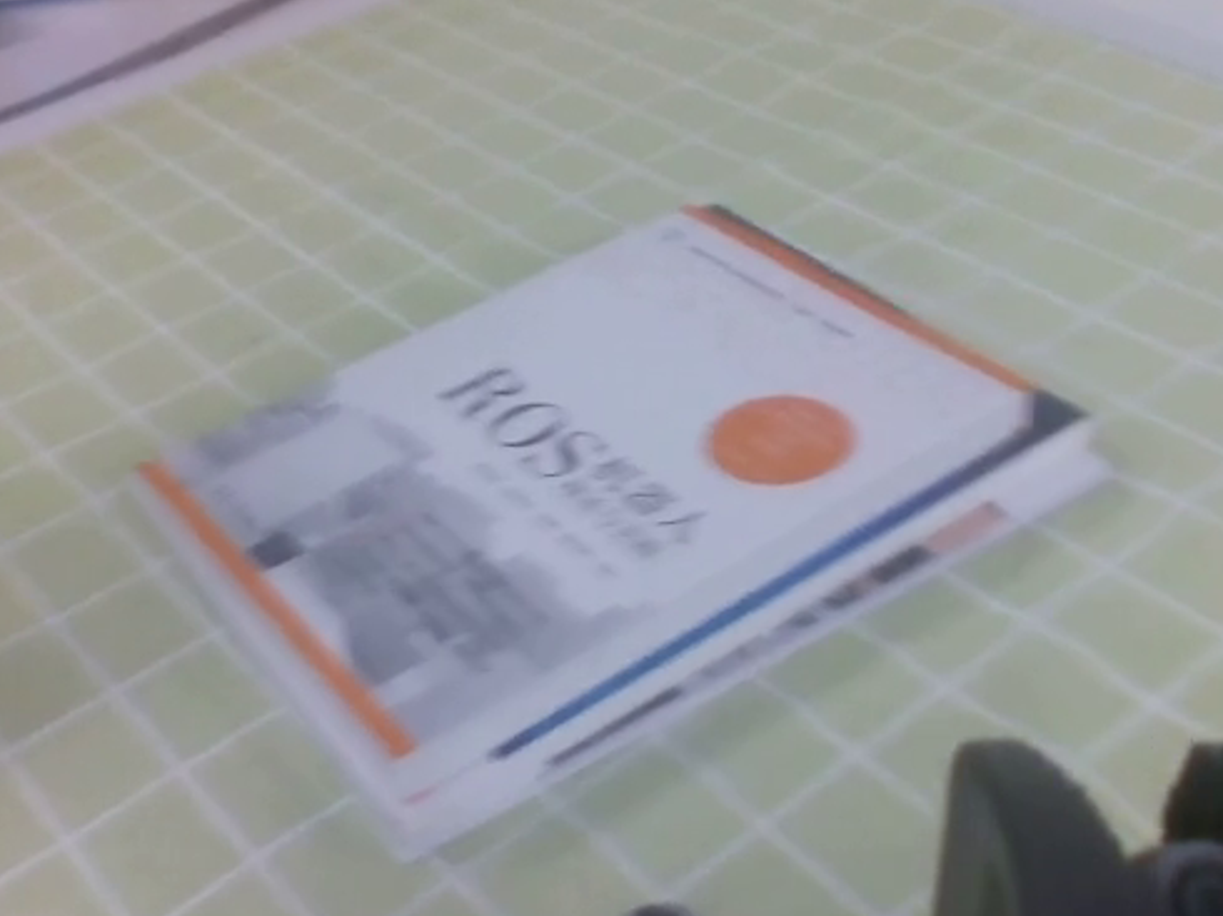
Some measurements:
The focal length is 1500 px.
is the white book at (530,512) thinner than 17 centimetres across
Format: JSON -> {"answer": false}
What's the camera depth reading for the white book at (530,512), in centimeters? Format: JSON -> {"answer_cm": 50.5}
